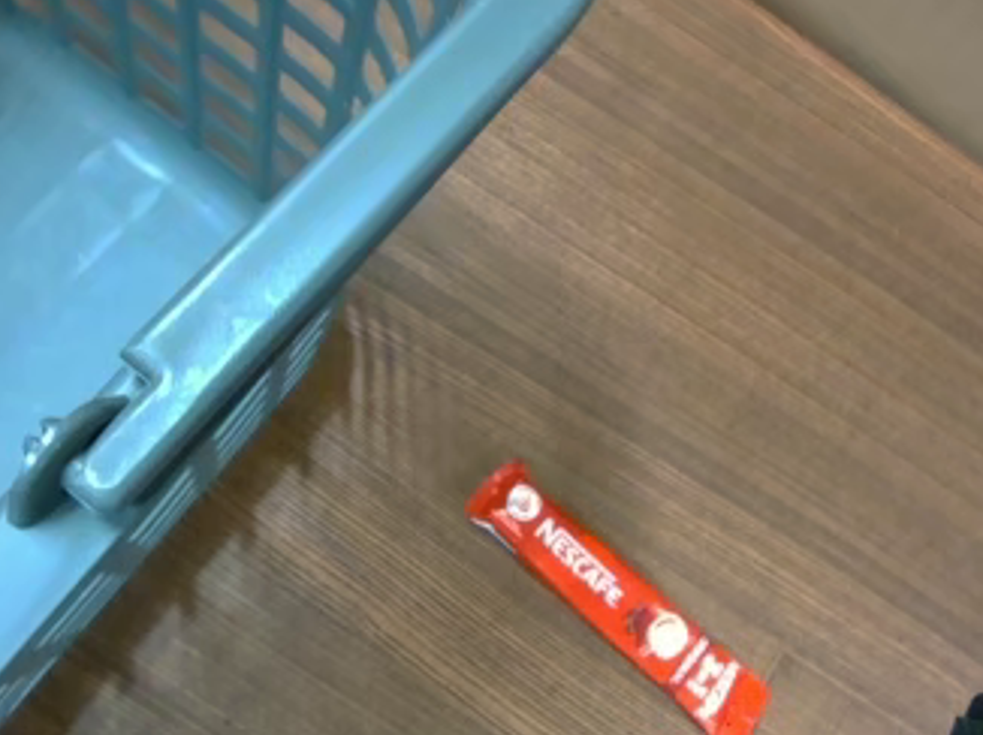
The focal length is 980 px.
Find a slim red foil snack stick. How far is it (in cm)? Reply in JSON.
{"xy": [716, 688], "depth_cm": 42.1}
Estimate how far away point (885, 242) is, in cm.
49.9
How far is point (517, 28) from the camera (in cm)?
16.3
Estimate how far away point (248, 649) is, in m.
0.403
